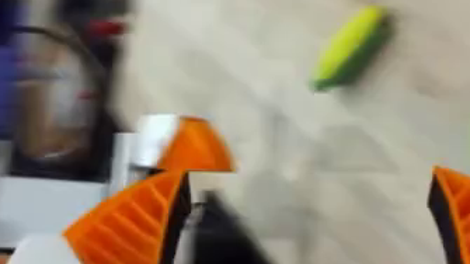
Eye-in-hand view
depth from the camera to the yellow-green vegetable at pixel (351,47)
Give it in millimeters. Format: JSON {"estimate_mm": 443}
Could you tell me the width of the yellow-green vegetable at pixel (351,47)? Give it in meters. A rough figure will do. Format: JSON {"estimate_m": 0.04}
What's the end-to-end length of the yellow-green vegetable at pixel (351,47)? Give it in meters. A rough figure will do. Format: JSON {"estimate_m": 0.09}
